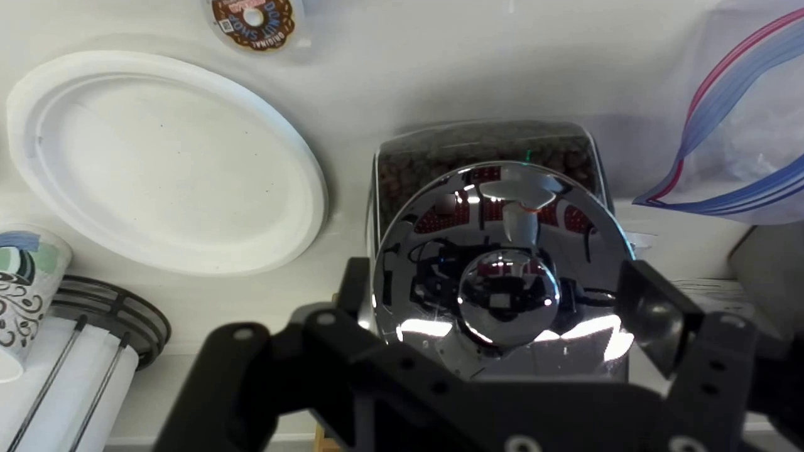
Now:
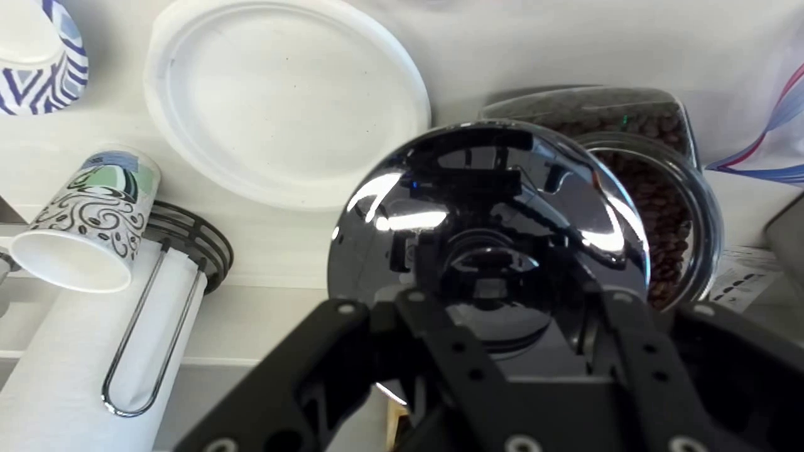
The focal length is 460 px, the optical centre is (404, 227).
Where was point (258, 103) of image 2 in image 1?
[145, 172]
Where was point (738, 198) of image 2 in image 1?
[687, 229]
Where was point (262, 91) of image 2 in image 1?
[146, 159]
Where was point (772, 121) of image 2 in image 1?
[683, 145]
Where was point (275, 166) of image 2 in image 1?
[181, 233]
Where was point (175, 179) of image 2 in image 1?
[87, 253]
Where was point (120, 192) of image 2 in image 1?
[12, 275]
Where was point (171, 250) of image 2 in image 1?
[87, 327]
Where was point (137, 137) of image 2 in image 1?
[37, 215]
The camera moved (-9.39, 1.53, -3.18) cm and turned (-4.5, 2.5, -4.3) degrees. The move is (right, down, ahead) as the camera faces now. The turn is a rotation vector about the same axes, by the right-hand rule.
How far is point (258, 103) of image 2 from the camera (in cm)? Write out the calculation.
In image 1: (145, 172)
Lens distortion: small
With the camera's turn undone = (145, 172) rotated by (4.5, -2.5, 4.3) degrees = (120, 112)
Shift in x = 120 − 258 = -138 px
Pixels from centre = 120 − 404 = -284 px
Depth = (focal length × move right − pixels from centre × move ahead) ÷ shift = (460 × (-9.39) − (-284) × (-3.18)) ÷ (-138) = (-4319.4 − 903.12) ÷ (-138) = -5222.52 ÷ (-138) = 37.8 cm
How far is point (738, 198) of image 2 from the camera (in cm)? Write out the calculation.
In image 1: (687, 229)
Lens distortion: small
With the camera's turn undone = (687, 229) rotated by (4.5, -2.5, 4.3) degrees = (661, 213)
Shift in x = 661 − 738 = -77 px
Pixels from centre = 661 − 404 = 257 px
Depth = (focal length × move right − pixels from centre × move ahead) ÷ shift = (460 × (-9.39) − 257 × (-3.18)) ÷ (-77) = (-4319.4 − (-817.26)) ÷ (-77) = -3502.14 ÷ (-77) = 45.5 cm
